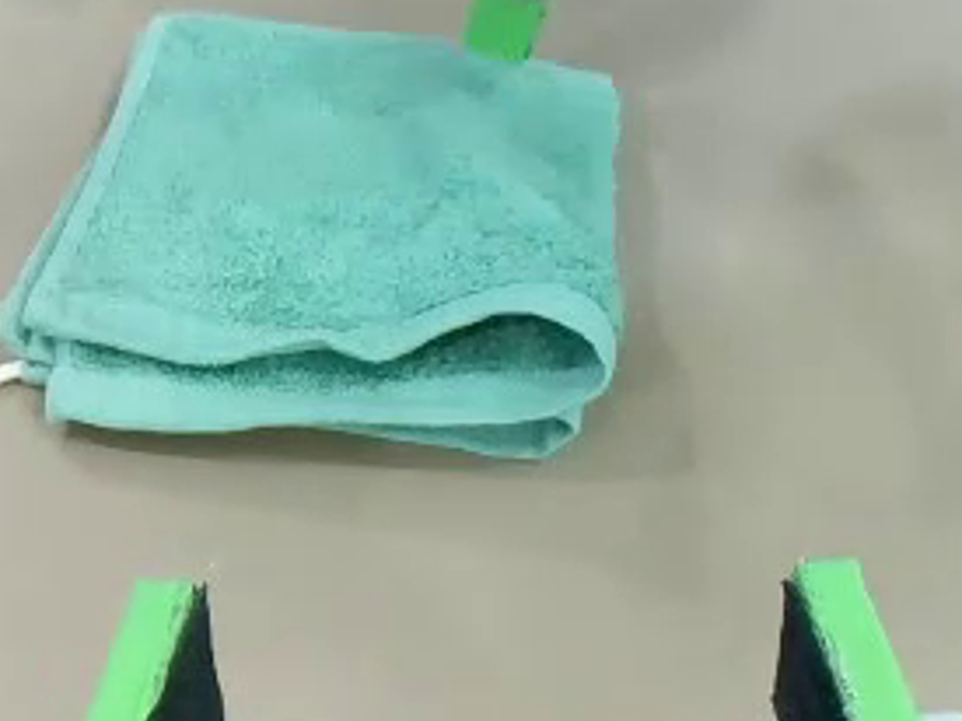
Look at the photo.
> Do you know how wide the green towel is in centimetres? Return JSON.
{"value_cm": 18.3}
